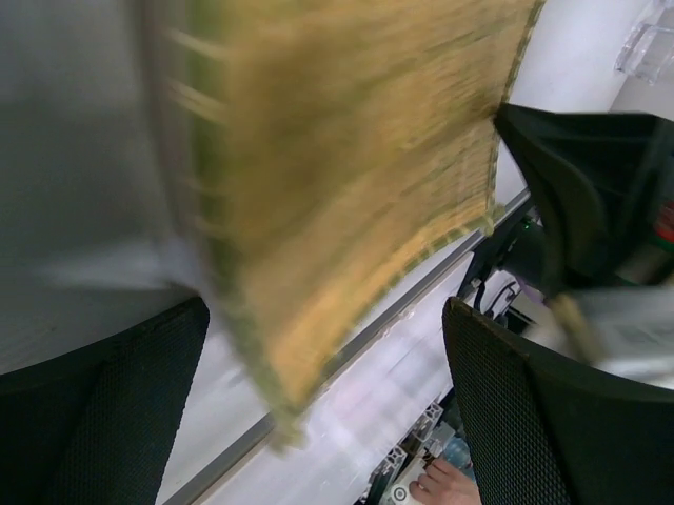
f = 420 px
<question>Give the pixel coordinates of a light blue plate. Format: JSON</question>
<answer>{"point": null}</answer>
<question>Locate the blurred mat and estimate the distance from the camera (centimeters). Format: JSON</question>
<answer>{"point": [348, 158], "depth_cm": 16.0}</answer>
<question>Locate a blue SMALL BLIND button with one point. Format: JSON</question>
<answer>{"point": null}</answer>
